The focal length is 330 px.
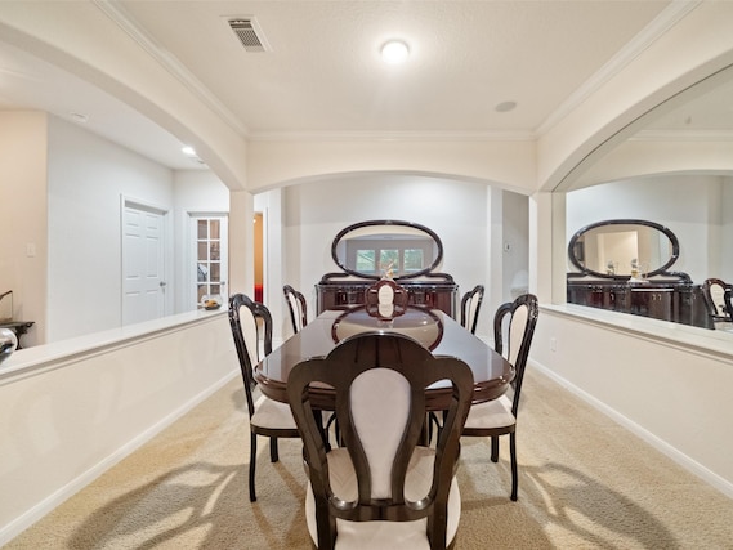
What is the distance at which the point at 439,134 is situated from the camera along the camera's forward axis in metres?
3.51

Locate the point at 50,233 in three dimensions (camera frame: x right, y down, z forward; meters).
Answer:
(-3.09, -0.40, 3.44)

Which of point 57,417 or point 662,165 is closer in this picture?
point 57,417

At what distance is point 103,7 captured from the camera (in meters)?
1.87

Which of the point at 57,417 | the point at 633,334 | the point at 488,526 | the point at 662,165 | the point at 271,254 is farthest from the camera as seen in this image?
the point at 271,254

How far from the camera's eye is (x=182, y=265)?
521 cm

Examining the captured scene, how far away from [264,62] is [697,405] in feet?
11.4

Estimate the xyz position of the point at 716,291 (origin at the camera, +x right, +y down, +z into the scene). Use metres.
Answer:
(3.36, 0.16, 3.00)

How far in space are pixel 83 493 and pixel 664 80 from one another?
3.99m

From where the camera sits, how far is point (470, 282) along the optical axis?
517 centimetres

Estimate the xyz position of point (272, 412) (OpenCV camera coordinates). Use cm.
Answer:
(-45, 67, 164)

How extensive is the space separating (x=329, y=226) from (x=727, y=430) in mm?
4667

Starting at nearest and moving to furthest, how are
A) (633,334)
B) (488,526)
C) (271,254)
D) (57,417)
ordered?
(488,526) → (57,417) → (633,334) → (271,254)

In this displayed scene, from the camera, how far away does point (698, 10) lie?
1686 mm

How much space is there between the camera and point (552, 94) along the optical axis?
2.71 m

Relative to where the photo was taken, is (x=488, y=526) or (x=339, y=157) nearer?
(x=488, y=526)

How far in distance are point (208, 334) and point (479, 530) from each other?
263 centimetres

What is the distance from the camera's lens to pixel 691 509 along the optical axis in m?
1.52

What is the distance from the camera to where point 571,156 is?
9.53 feet

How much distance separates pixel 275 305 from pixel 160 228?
1995 millimetres

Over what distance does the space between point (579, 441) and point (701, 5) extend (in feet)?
8.55

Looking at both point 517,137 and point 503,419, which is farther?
point 517,137

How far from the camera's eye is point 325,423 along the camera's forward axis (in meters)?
2.49
